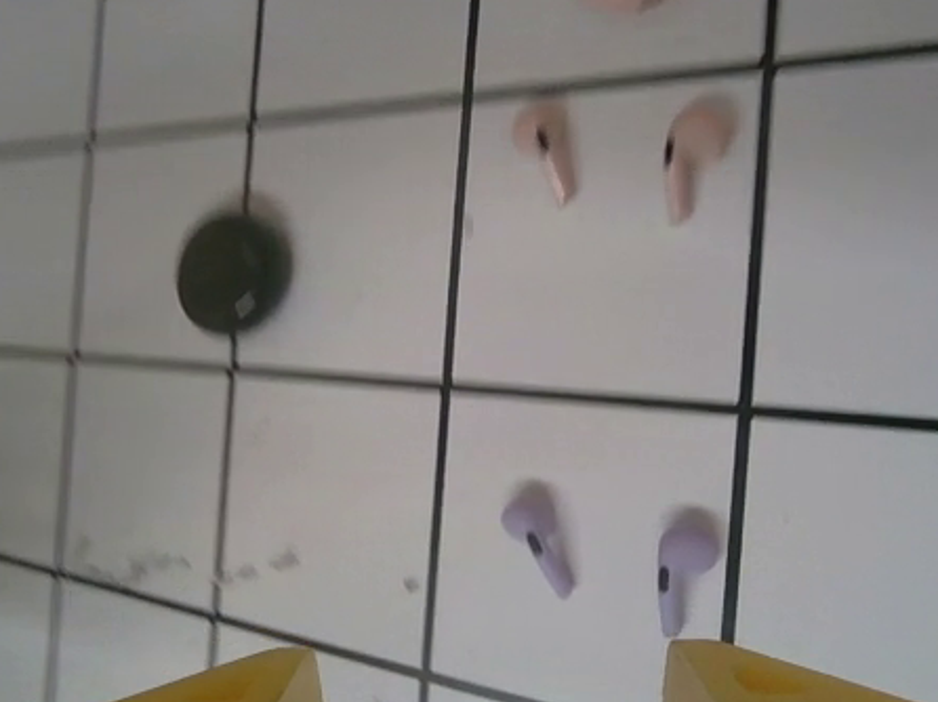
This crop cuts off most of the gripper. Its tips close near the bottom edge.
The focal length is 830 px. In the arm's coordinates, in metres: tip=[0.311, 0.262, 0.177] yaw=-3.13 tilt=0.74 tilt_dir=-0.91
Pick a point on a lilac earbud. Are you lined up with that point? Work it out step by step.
Lilac earbud: at (531, 518)
Where the gripper would land if it went straight down: (766, 548)
Offset right in the picture ≈ -0.070 m
Offset up in the picture ≈ 0.009 m
Picture right, in the arm's axes = (cos(yaw), sin(yaw)) = (cos(-3.13), sin(-3.13)) = (-1.000, -0.012)
Picture up, in the arm's axes = (-sin(yaw), cos(yaw)) = (0.012, -1.000)
Move = offset right × picture right + offset up × picture up = -0.070 × (-1.000, -0.012) + 0.009 × (0.012, -1.000) = (0.070, -0.008) m
Target = tip + move = (0.311, 0.262) + (0.070, -0.008) = (0.381, 0.254) m
Length of the move = √(0.070² + (-0.008)²) = 0.070 m
Lined up (within 0.02 m)? 0.070 ≥ 0.02, so no
